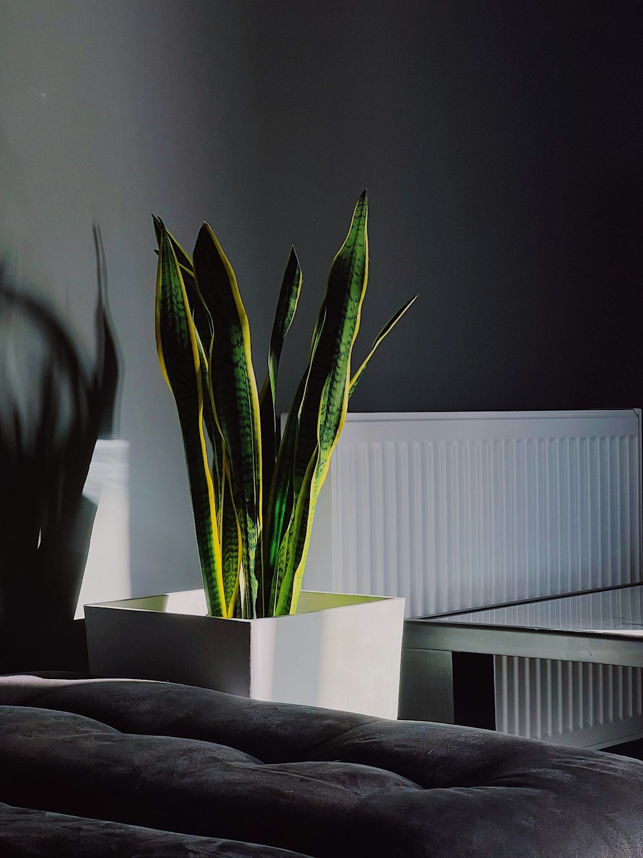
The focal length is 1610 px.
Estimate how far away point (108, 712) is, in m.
1.558
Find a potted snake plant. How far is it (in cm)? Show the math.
Position in the image: (257, 496)
Edges: (206, 226), (262, 698)
Span in the image = √((262 - 206)² + (698 - 226)²) = 475 px
True span ≈ 57.2 cm
Depth = focal length × true span / span in the image = 1610 × 57.2 / 475 = 193.9 cm
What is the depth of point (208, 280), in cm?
189.8
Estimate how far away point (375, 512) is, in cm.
238.8
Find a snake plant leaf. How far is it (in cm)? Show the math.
Position in the image: (323, 387)
Edges: (281, 603), (364, 191)
Span in the image = √((364 - 281)² + (603 - 191)²) = 420 px
True span ≈ 50.8 cm
Depth = focal length × true span / span in the image = 1610 × 50.8 / 420 = 194.7 cm
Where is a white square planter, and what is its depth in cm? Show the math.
Position in the image: (257, 649)
Edges: (87, 636), (398, 660)
Span in the image = √((398 - 87)² + (660 - 636)²) = 312 px
True span ≈ 37.2 cm
Depth = focal length × true span / span in the image = 1610 × 37.2 / 312 = 192.0 cm
